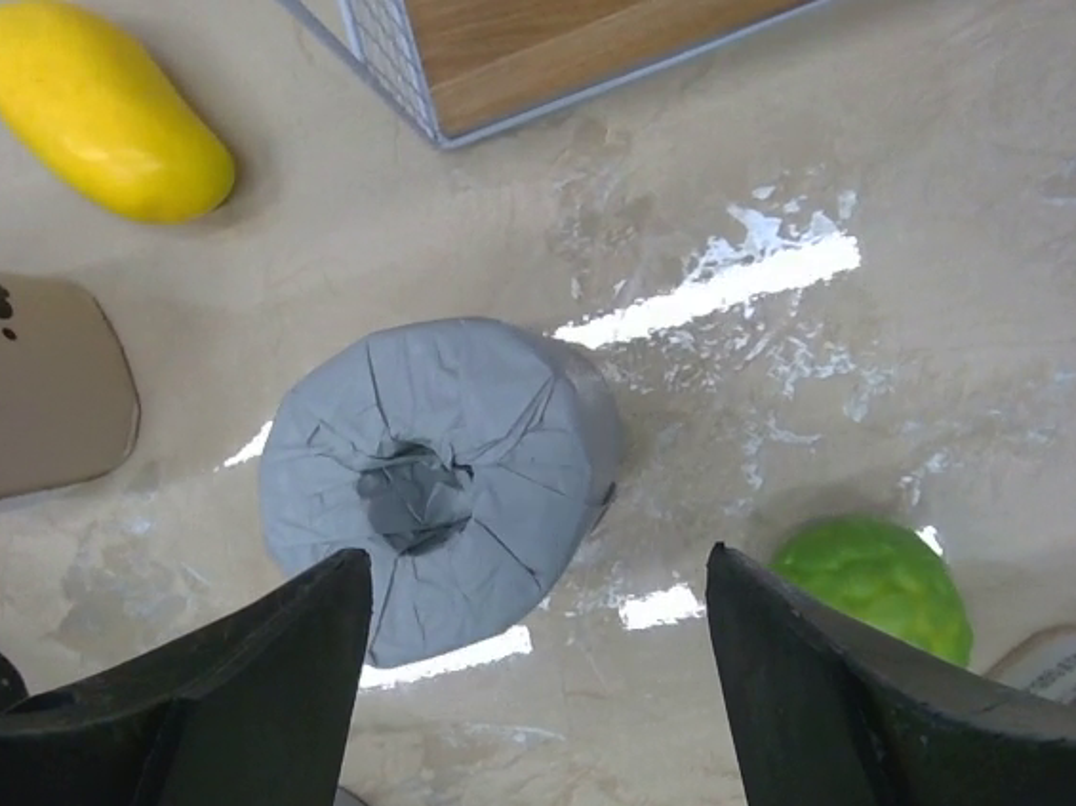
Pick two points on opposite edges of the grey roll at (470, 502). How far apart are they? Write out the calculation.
Real span ≈ 9.6 cm
Opposite edges: (336, 356), (550, 589)
Apparent span = √((550 − 336)² + (589 − 356)²) = 316 px
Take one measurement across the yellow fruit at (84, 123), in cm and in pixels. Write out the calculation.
Real span ≈ 6.1 cm
Opposite edges: (45, 163), (149, 60)
Apparent span = √((149 − 45)² + (163 − 60)²) = 146 px
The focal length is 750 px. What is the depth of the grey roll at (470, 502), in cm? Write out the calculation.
Distance = focal length × real span ÷ apparent span = 750 × 9.6 ÷ 316 = 22.8 cm
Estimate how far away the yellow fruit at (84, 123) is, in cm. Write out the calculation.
Distance = focal length × real span ÷ apparent span = 750 × 6.1 ÷ 146 = 31.3 cm
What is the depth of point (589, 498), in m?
0.223
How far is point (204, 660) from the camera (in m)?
0.087
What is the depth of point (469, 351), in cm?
22.0
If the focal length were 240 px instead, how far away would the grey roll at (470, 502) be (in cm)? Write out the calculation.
Distance = focal length × real span ÷ apparent span = 240 × 9.6 ÷ 316 = 7.3 cm
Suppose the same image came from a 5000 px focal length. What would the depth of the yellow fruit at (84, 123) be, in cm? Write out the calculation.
Distance = focal length × real span ÷ apparent span = 5000 × 6.1 ÷ 146 = 208.9 cm
